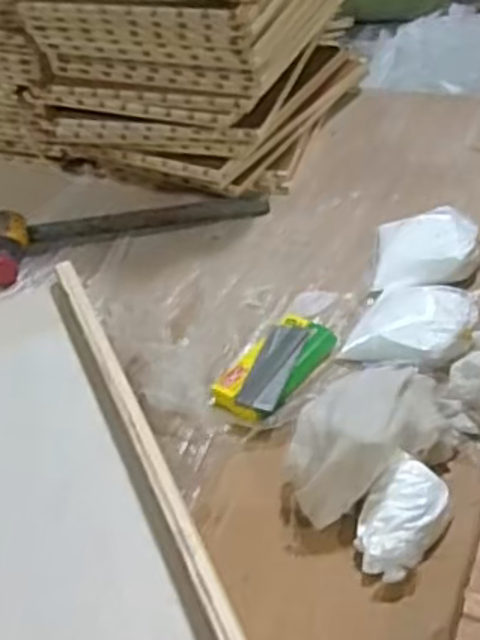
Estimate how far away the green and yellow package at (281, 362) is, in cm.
83.0
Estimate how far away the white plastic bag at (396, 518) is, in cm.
69.7
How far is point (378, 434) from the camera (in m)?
0.701
